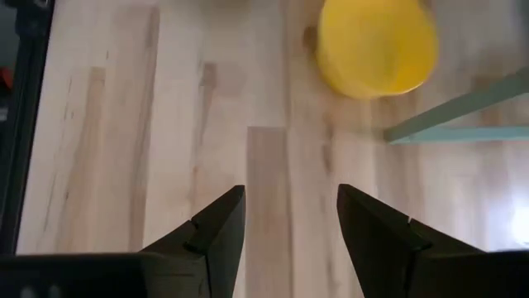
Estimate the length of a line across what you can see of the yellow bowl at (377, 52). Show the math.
Actual size ≈ 11.7 cm
Edge pixels: (316, 49), (437, 49)
Size in pixels = 437 - 316 = 121 px
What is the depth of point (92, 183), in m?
0.231
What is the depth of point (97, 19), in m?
0.259
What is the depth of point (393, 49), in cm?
29.8
